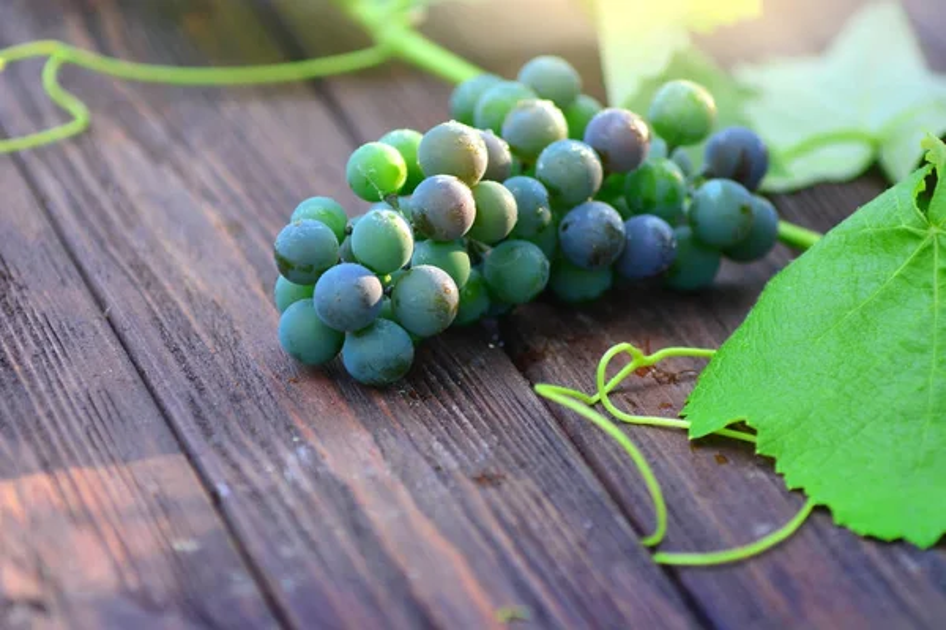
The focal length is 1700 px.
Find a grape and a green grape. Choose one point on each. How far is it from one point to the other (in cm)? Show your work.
Grape: at (424, 300), depth ~ 33.7 cm
Green grape: at (453, 151), depth ~ 34.1 cm
Difference across the image ~ 3.0 cm
Depth difference = 34.1 - 33.7 = 0.4 cm
Distance = sqrt(difference across the image**2 + depth difference**2) = sqrt(3.0**2 + 0.4**2) = 3.0 cm
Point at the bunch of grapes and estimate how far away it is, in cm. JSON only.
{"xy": [516, 218], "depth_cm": 35.0}
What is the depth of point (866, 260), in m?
0.340
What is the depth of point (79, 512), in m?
0.307
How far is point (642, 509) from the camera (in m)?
0.317
